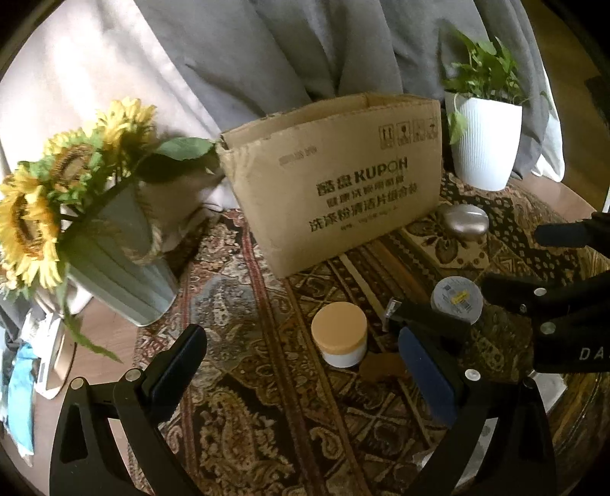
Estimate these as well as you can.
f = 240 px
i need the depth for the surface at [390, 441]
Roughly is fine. 12 cm.
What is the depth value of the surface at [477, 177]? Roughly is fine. 28 cm.
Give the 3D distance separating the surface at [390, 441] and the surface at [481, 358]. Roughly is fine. 10 cm.
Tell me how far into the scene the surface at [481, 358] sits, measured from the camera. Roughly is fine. 13 cm.
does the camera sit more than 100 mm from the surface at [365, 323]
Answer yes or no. Yes.
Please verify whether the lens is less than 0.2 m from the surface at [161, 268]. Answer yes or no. No.
